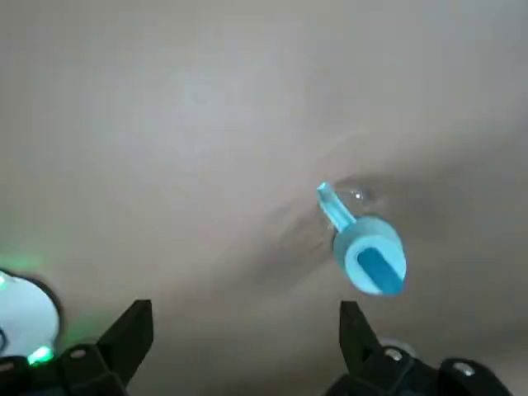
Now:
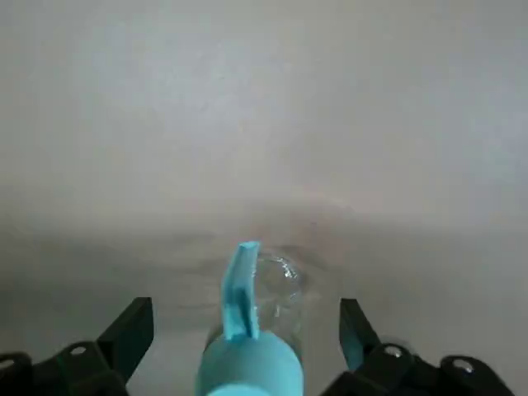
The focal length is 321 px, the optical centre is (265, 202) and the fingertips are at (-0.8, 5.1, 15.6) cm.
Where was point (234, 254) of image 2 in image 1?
[317, 194]
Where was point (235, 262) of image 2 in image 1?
[321, 197]
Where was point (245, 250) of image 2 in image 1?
[321, 190]
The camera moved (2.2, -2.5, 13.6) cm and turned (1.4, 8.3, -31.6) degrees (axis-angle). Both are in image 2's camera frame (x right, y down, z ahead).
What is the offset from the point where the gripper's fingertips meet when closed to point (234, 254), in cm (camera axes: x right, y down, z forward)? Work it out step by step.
In image 1: (317, 194)
Lens distortion: small
Corrected for the turn = (317, 194) rotated by (-1.4, -8.3, 31.6) degrees = (267, 217)
Parallax in y = 217 - 254 = -37 px
Pixels from centre = 217 - 202 = 15 px
Depth = (focal length * move down - pixels from centre * move ahead) / parallax = (321 * (-2.5) - 15 * 13.6) / (-37) = (-802.5 - 204) / (-37) = -1006.5 / (-37) = 27.2 cm
Right of the camera = (x - centre x) * depth / focal length = (234 - 265) * 27.2 / 321 = -2.6 cm
Down from the camera = (y - centre y) * depth / focal length = (254 - 202) * 27.2 / 321 = 4.4 cm
Offset = (right, down, depth) - fingertips = (-2.6, 4.4, 27.2) - (-0.8, 5.1, 15.6) = (-1.8, -0.7, 11.6) cm
If I closed now, would that point be between the fingertips? no
